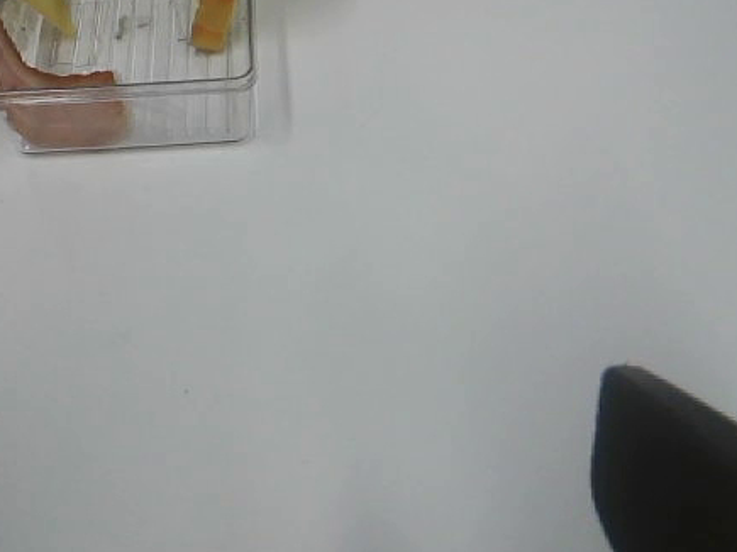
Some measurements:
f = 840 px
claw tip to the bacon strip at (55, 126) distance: 33 centimeters
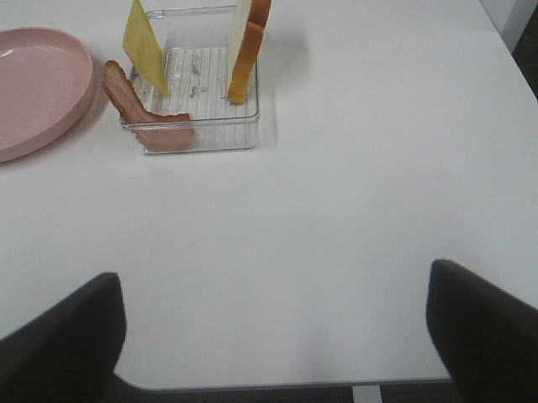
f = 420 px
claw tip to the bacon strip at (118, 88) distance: 33 centimeters
